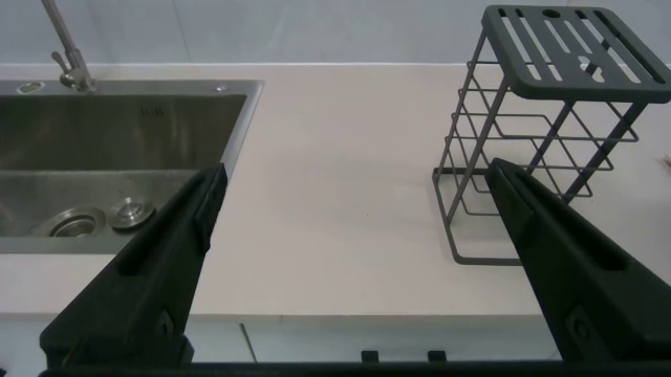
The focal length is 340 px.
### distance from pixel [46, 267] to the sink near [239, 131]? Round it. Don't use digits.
thirty centimetres

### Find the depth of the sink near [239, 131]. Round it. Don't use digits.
fifty-four centimetres

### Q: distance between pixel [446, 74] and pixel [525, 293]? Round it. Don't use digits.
fifty-one centimetres

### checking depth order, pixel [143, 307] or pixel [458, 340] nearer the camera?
pixel [143, 307]

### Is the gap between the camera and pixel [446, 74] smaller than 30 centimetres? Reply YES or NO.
NO

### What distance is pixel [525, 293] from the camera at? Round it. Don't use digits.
thirty-four centimetres

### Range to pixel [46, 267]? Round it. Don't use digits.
thirty-six centimetres

